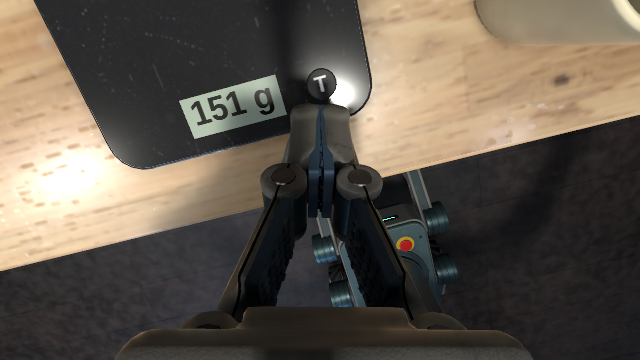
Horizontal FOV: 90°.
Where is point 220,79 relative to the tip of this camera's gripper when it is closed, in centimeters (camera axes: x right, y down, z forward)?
(-5.8, -4.4, 5.3)

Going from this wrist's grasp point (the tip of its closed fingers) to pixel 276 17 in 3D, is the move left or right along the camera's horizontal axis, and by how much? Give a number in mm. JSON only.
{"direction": "left", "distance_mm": 24}

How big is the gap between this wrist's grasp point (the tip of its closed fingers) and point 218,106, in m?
0.09

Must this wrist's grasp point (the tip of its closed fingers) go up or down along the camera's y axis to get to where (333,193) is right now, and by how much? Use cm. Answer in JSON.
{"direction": "down", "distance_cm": 2.0}

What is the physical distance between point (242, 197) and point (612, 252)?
1.73 meters

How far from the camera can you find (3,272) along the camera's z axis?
1.32 m

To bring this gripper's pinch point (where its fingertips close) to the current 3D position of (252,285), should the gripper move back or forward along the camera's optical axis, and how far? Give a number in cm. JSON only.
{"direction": "back", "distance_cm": 6.0}

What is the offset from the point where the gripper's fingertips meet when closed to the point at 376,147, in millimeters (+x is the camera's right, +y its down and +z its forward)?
(39, -8, 88)

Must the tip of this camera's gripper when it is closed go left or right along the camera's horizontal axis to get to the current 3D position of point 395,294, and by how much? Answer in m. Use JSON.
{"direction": "right", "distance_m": 0.019}

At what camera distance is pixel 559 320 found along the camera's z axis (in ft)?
4.85

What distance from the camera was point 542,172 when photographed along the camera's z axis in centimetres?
121.3

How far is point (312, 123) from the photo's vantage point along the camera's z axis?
12.5 centimetres

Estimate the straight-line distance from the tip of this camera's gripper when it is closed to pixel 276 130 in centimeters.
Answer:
7.1

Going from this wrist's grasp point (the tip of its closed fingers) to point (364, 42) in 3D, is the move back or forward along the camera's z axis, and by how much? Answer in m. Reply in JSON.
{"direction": "forward", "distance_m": 0.048}

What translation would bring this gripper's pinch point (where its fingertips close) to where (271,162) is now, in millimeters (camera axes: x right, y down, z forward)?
(-34, 2, 90)

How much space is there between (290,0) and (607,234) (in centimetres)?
168.6

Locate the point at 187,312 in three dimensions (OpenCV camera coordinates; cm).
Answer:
(-58.6, 58.6, 141.9)

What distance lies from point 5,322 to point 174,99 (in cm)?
191.5

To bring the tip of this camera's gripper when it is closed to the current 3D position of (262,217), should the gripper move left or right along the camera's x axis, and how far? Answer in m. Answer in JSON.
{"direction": "left", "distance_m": 0.018}

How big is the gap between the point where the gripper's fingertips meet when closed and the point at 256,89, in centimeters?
7.7
